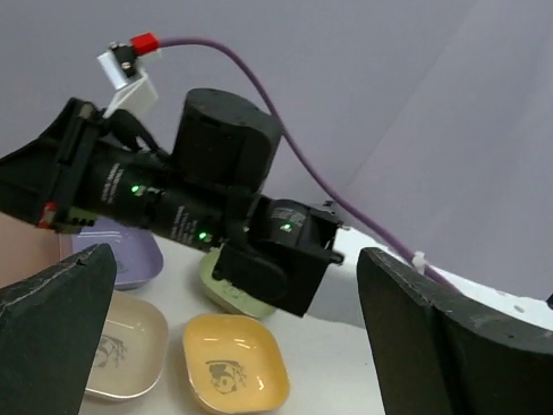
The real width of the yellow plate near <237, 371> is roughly 131 mm.
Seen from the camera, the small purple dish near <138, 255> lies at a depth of 691 mm.
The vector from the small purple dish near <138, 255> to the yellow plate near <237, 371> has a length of 230 mm.
